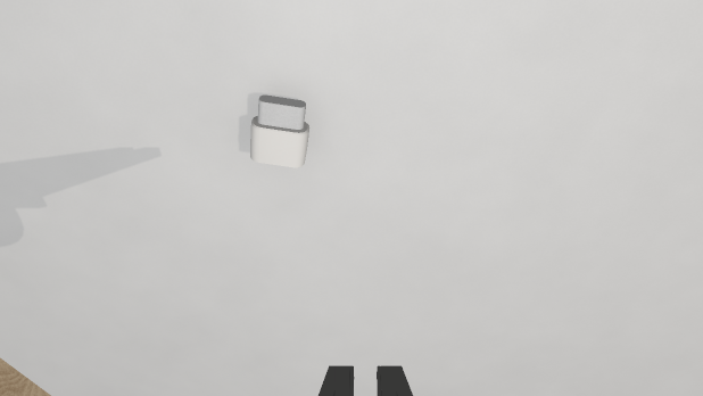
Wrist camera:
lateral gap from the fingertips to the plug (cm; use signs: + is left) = +3.4
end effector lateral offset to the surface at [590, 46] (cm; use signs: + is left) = -8.7
